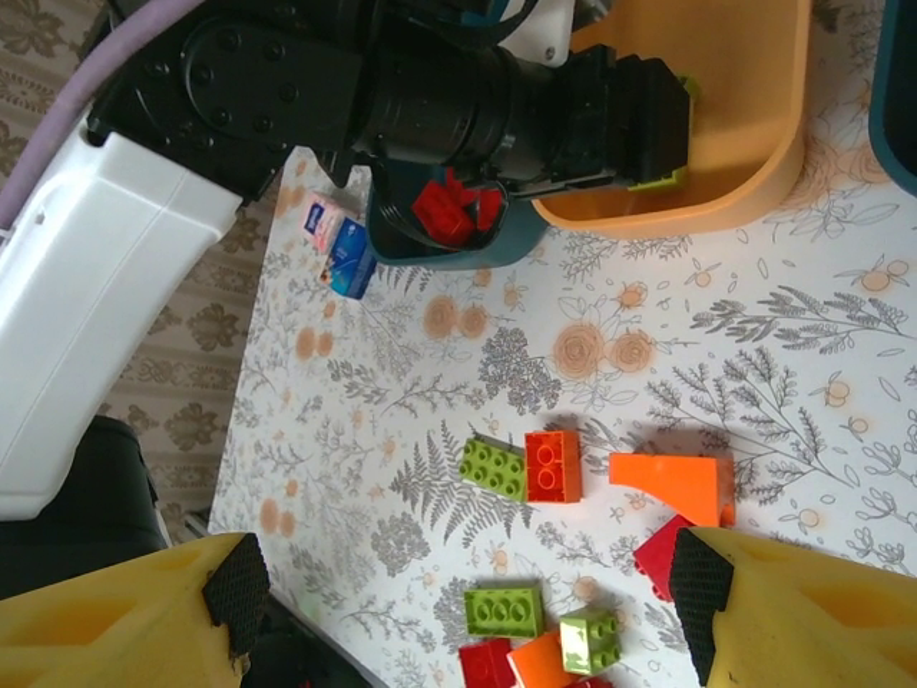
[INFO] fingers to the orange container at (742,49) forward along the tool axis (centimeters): 32.8
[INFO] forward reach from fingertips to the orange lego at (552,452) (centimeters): 24.4
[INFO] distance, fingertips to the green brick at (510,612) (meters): 0.339
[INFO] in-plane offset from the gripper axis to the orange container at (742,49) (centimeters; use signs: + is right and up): 18.0, 9.3
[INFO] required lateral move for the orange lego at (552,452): right
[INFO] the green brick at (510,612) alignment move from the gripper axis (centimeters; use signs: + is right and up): 3.4, -26.7
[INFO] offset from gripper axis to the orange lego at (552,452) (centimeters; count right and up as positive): 6.2, -15.6
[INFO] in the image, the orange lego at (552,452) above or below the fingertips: above
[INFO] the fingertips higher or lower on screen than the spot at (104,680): higher
